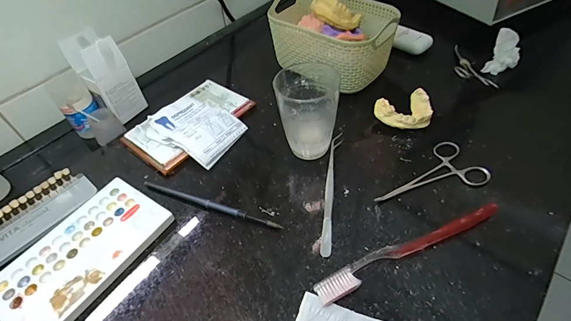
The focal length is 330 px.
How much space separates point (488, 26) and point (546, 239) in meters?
0.378

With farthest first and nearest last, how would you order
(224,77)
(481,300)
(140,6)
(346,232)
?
(224,77) → (140,6) → (346,232) → (481,300)

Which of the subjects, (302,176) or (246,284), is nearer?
(246,284)

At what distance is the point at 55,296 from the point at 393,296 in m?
0.292

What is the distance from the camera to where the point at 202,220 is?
34.7 centimetres

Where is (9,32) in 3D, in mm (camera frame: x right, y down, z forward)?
(-443, -205, 536)

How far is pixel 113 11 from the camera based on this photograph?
584 millimetres

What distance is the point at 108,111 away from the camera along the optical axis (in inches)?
17.93

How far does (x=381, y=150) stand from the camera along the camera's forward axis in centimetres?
38.9

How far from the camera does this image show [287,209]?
0.346m

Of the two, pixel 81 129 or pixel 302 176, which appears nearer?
pixel 302 176

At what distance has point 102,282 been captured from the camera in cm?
30.1

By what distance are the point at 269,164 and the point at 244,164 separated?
0.030 m

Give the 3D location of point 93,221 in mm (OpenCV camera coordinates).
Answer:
(-198, 62, 344)

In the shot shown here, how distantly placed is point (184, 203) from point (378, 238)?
0.204 meters

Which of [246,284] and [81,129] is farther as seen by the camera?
[81,129]

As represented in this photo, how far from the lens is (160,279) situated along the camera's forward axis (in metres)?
0.308

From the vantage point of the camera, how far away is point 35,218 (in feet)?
1.173

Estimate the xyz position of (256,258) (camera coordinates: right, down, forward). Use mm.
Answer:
(-27, 91, 312)

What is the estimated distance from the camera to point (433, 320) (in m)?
0.265

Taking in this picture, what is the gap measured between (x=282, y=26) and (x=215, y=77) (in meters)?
0.259

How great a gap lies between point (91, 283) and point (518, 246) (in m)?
0.382

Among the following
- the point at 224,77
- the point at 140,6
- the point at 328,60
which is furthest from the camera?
the point at 224,77
